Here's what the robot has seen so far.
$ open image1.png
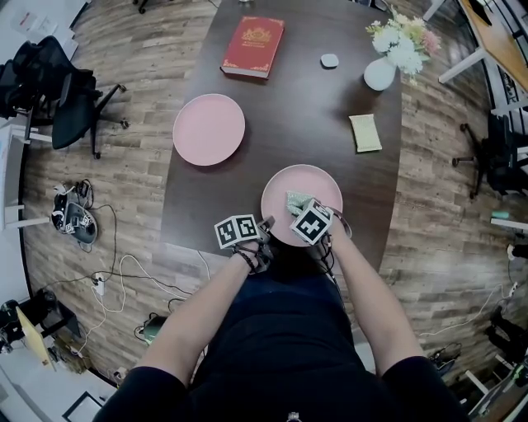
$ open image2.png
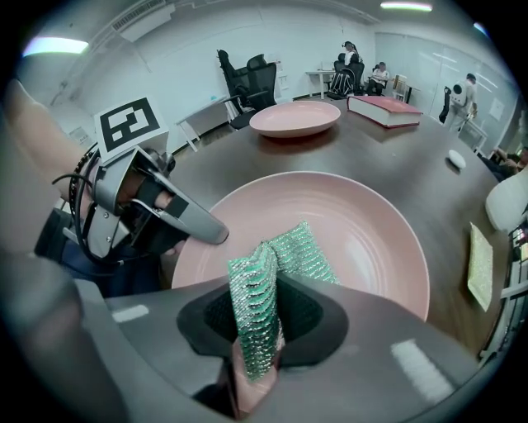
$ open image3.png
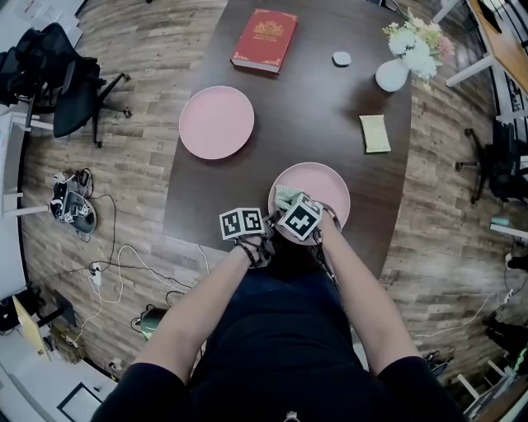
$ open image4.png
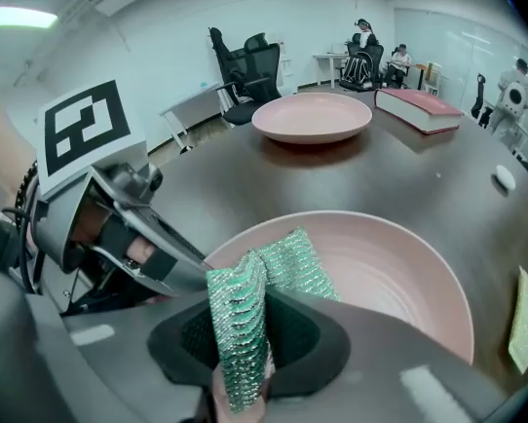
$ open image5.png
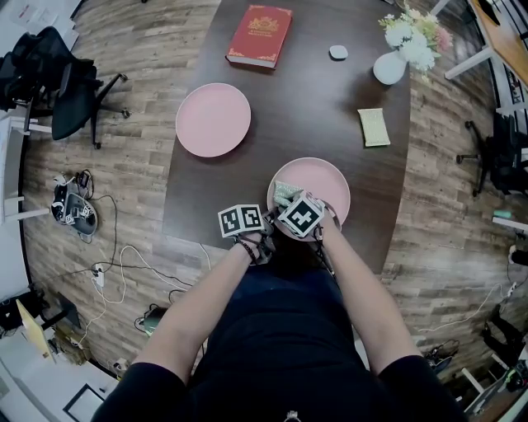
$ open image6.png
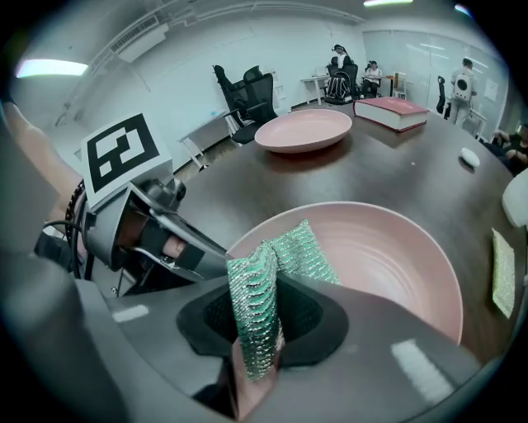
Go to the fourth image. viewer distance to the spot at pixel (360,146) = 22.7 cm
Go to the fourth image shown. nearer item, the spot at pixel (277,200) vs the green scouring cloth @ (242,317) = the green scouring cloth @ (242,317)
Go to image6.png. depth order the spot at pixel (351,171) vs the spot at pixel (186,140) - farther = the spot at pixel (186,140)
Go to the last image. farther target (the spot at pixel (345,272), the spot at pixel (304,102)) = the spot at pixel (304,102)
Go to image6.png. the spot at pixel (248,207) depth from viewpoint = 21.7 cm
